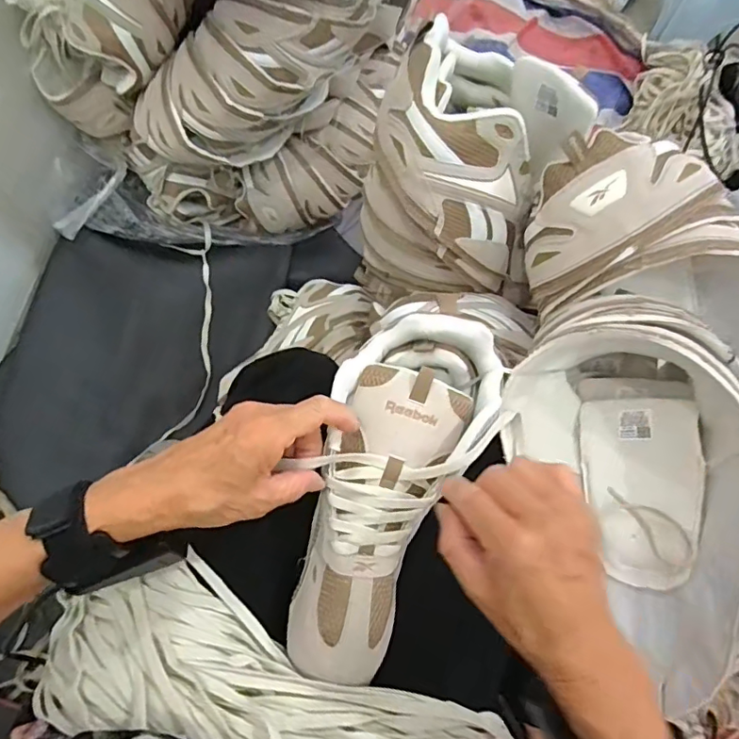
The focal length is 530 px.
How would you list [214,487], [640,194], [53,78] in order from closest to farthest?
1. [214,487]
2. [640,194]
3. [53,78]

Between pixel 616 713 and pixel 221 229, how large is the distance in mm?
739

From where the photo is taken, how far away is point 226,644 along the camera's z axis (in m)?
0.355

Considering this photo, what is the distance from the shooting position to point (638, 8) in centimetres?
103.8

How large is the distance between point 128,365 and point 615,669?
669mm

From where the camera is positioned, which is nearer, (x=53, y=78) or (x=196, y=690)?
(x=196, y=690)

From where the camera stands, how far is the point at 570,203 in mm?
442

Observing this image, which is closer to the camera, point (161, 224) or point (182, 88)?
point (182, 88)

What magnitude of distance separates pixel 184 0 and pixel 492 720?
77.7 centimetres

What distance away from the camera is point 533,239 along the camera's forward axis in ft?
1.585

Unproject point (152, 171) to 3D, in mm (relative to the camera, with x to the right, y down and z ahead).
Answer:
(-305, -278, 747)

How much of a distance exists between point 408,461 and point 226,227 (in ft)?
1.852

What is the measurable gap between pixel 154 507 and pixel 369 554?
5.81 inches

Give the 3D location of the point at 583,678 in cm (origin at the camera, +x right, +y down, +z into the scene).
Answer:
(10.4, 15.0, 25.7)

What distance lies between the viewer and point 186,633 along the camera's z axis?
352 mm

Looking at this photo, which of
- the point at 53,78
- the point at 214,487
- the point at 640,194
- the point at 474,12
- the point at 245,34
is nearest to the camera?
the point at 214,487

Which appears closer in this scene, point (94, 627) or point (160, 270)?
point (94, 627)

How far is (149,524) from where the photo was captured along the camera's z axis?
0.941ft

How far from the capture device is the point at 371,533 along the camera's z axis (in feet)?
1.193

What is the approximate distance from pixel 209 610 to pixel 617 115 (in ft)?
3.222

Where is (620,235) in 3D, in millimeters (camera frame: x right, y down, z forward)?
(204, -109, 431)

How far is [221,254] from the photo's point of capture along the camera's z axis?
773mm

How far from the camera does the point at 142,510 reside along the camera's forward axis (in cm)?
28.8
